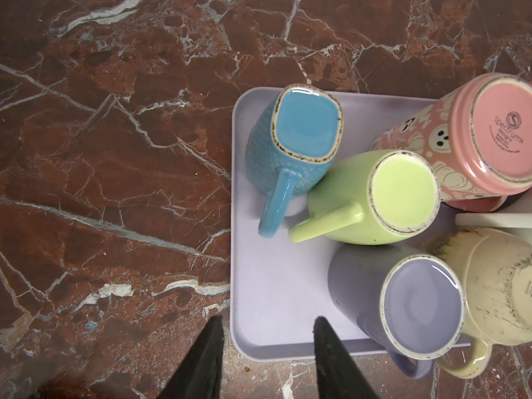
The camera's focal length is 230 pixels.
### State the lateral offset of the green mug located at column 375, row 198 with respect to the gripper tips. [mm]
Measured sideways from the fingers, the position of the green mug located at column 375, row 198 is 74 millimeters to the right.

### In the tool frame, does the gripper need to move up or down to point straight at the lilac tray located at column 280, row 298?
For pointing at the lilac tray located at column 280, row 298, the required vertical shift in the end effector's frame is down.

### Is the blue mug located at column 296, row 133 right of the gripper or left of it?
In the photo, the blue mug located at column 296, row 133 is found to the right of the gripper.

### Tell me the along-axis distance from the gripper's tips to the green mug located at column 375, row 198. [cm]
For the fingertips to be even with the green mug located at column 375, row 198, the arm must advance 8.1 centimeters.

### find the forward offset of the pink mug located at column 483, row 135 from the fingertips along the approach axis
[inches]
Moving straight along its axis, the tool tip reaches the level of the pink mug located at column 483, row 135 after 4.0 inches.

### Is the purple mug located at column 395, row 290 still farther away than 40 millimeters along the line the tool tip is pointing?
Yes

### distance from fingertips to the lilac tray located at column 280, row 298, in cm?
Right now, the lilac tray located at column 280, row 298 is 15.9 centimeters from the gripper tips.

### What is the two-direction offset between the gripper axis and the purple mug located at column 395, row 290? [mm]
The in-plane displacement from the gripper axis to the purple mug located at column 395, row 290 amounts to 96 millimeters to the right and 47 millimeters down.

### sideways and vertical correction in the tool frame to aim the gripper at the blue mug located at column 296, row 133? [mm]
The alignment correction needed for the blue mug located at column 296, row 133 in the gripper's own frame is 19 millimeters to the right and 57 millimeters up.

